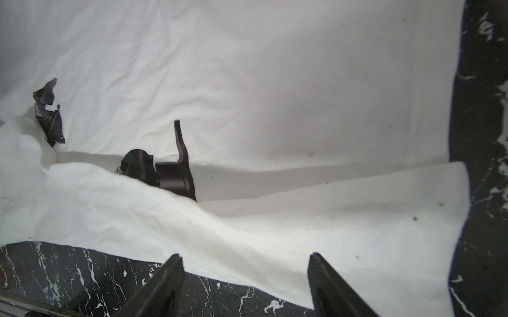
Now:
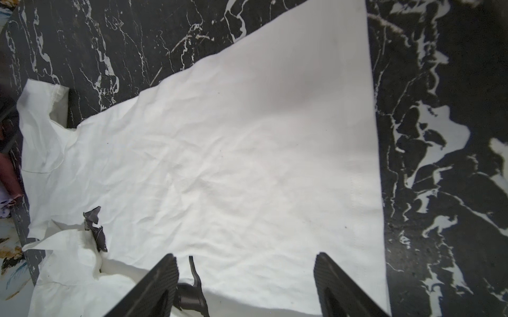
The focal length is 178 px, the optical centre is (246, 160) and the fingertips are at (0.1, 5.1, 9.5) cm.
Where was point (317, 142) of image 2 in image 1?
out of view
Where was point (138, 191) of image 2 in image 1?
[108, 39]
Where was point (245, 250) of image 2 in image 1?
[254, 92]
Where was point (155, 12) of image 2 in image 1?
out of view
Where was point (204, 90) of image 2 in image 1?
out of view
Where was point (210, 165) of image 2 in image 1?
out of view
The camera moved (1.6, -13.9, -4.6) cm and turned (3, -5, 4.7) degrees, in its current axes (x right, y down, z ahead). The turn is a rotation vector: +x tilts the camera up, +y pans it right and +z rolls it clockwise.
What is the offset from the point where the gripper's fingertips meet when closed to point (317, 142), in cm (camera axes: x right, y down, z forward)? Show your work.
In image 1: out of view, so can't triangulate
Depth ≈ 15.3 cm
Right of the camera = (x − centre x) × depth ÷ focal length = (317 − 246) × 15.3 ÷ 178 = 6.1 cm
Down from the camera = (y − centre y) × depth ÷ focal length = (142 − 160) × 15.3 ÷ 178 = -1.5 cm
Offset = (right, down, depth) − fingertips = (6.1, -1.5, 15.3) − (0.1, 5.1, 9.5) = (6.0, -6.6, 5.8) cm
Between the fingers? no
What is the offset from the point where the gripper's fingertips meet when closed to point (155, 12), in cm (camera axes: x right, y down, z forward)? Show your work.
In image 1: out of view, so can't triangulate
Depth ≈ 19.9 cm
Right of the camera ≈ -10.1 cm
Down from the camera ≈ -15.5 cm
Offset = (right, down, depth) − fingertips = (-10.1, -15.5, 19.9) − (0.1, 5.1, 9.5) = (-10.2, -20.6, 10.4) cm
Between the fingers? no
